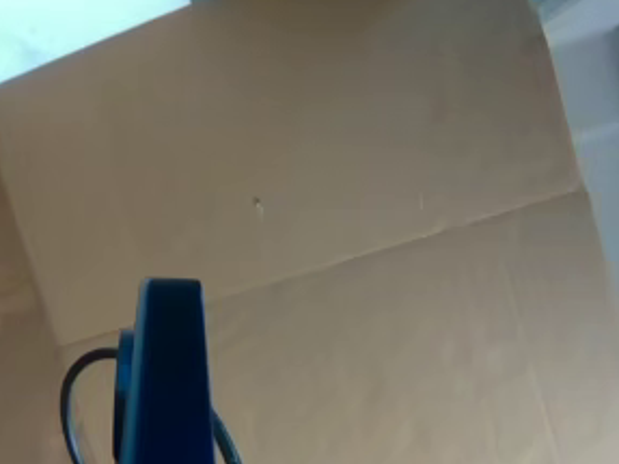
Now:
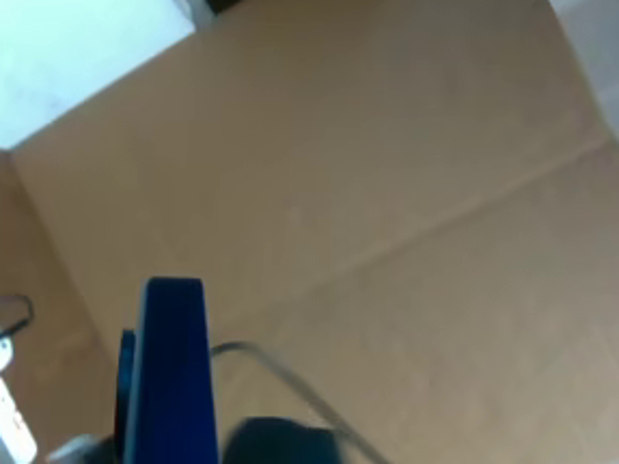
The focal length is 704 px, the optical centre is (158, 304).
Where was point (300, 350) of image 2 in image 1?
[244, 348]
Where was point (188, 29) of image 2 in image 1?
[184, 1]
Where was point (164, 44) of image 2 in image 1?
[158, 12]
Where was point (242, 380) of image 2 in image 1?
hidden
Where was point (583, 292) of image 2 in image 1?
[528, 334]
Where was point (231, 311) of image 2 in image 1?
hidden
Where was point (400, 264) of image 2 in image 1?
[356, 278]
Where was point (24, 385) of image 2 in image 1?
out of view
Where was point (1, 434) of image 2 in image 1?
out of view
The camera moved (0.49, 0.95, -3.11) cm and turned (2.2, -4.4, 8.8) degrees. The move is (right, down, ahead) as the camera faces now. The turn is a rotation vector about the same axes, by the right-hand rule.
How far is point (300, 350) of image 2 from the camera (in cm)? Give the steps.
Same point in image 1: (244, 348)
Lens distortion: small
Corrected for the turn = (244, 348) rotated by (-2.2, 4.4, -8.8) degrees = (308, 358)
Shift in x = 308 − 300 = 8 px, too small to triangulate
Estimated depth ≈ 105.3 cm
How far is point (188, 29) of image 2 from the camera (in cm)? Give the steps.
Same point in image 1: (184, 1)
Lens distortion: small
Corrected for the turn = (184, 1) rotated by (-2.2, 4.4, -8.8) degrees = (193, 27)
Shift in x = 193 − 188 = 5 px, too small to triangulate
Estimated depth ≈ 99.8 cm
